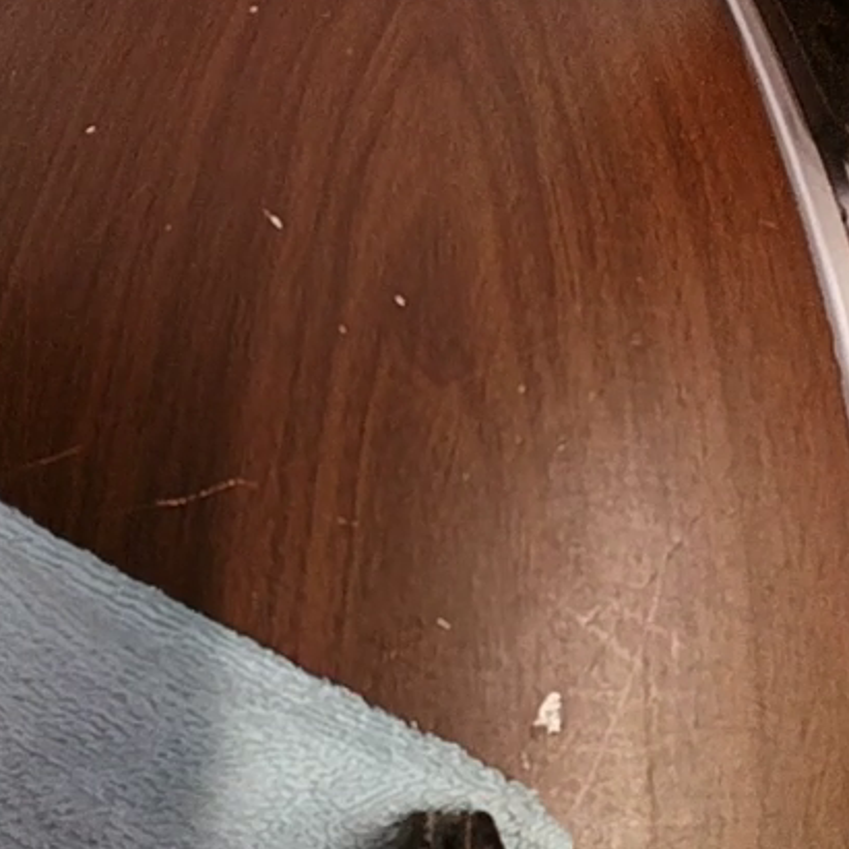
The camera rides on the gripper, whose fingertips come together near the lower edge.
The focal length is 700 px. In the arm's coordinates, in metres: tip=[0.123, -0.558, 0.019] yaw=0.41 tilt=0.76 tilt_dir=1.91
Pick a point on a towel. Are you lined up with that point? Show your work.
Towel: pixel (25, 759)
Where the gripper would land if it went straight down: (445, 837)
Offset right in the picture ≈ -0.069 m
Offset up in the picture ≈ 0.008 m
Picture right, in the arm's axes = (cos(yaw), sin(yaw)) = (cos(0.41), sin(0.41)) = (0.917, 0.399)
Picture up, in the arm's axes = (-sin(yaw), cos(yaw)) = (-0.399, 0.917)
Move = offset right × picture right + offset up × picture up = -0.069 × (0.917, 0.399) + 0.008 × (-0.399, 0.917) = (-0.066, -0.020) m
New position = tip + move = (0.123, -0.558) + (-0.066, -0.020) = (0.057, -0.578) m
Distance to move = √((-0.066)² + (-0.020)²) = 0.069 m
Lined up (within 0.02 m)? 0.069 ≥ 0.02, so no
